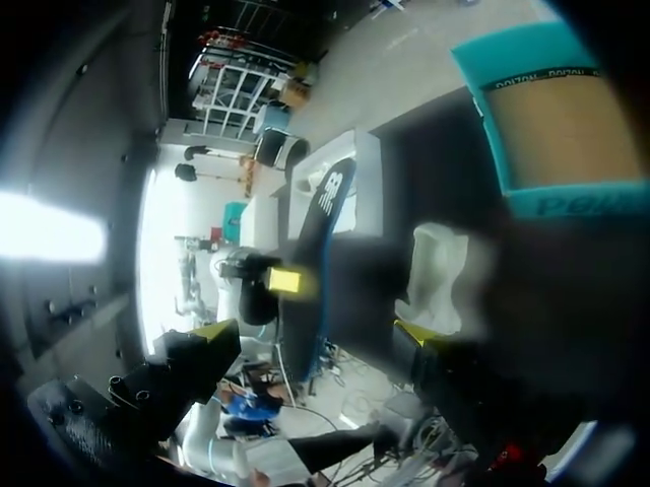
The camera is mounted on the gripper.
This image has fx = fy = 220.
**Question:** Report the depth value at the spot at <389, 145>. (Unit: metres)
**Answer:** 0.53

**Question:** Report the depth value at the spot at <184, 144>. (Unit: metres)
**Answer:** 3.83

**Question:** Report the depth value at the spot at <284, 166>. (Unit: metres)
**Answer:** 1.72

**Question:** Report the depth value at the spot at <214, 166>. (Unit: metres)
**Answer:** 4.20

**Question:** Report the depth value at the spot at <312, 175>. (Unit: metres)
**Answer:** 0.68

